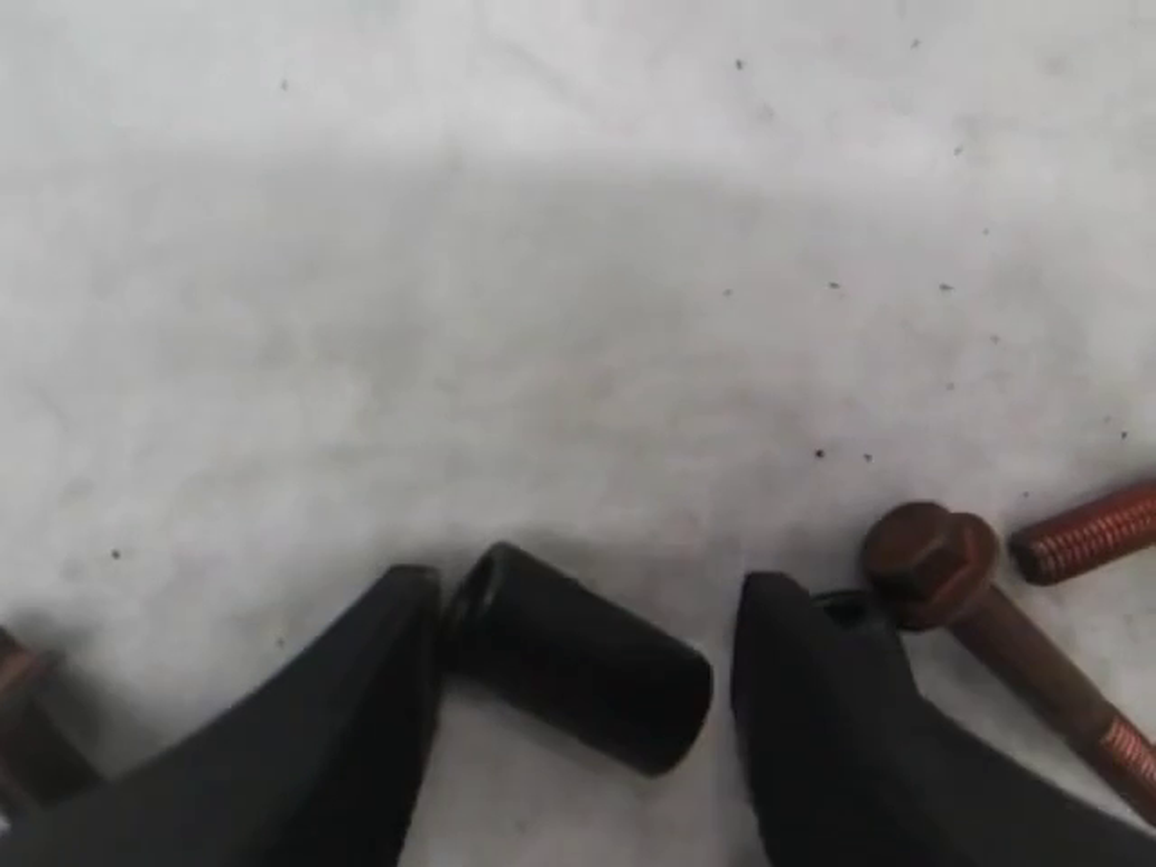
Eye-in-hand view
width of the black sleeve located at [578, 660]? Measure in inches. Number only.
0.7
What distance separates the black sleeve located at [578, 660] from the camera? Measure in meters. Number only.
0.110
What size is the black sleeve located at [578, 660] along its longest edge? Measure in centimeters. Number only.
3.6
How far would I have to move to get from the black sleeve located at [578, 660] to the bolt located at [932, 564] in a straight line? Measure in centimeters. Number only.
5.1
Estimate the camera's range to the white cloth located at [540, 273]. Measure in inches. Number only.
4.8
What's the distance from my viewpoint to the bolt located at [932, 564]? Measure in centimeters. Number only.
12.2
